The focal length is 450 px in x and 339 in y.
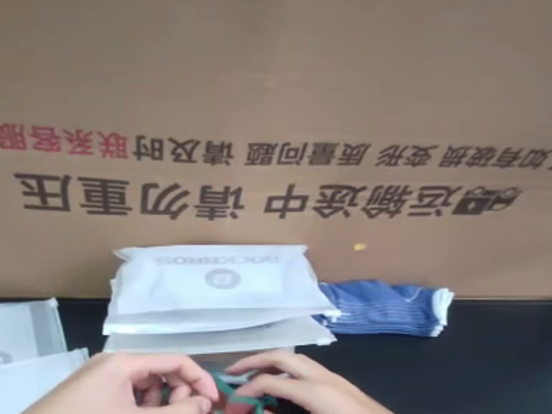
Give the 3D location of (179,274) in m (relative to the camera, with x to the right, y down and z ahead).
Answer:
(-0.082, 0.074, 0.379)

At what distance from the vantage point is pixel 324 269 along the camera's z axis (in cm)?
51.5

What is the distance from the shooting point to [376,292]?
518 millimetres

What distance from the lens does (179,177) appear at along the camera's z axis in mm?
387

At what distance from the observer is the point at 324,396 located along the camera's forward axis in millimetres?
283

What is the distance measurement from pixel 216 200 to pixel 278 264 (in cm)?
9.2

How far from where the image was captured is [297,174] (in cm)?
41.6

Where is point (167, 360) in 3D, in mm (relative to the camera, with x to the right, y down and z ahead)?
(-71, 131, 272)

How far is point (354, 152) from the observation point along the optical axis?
41.9 centimetres

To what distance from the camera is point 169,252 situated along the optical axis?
0.404m

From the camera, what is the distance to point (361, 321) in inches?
18.42

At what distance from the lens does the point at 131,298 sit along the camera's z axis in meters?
0.356

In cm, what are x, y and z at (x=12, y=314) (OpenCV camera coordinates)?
(-26.5, 13.5, 40.9)
